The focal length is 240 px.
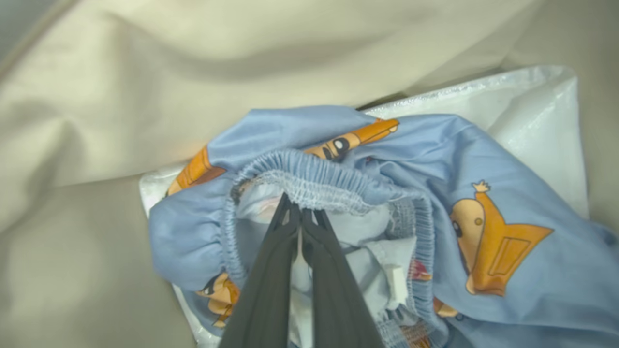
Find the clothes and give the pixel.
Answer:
[483,159]

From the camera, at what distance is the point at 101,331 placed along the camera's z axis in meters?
0.13

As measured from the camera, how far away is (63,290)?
12.2 centimetres

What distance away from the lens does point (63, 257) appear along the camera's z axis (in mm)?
124

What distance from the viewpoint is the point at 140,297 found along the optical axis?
159mm

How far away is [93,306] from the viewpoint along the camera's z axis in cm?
13.3

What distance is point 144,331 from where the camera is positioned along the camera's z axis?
0.512 feet

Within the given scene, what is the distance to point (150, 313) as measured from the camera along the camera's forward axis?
0.16 m

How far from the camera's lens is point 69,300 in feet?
0.40
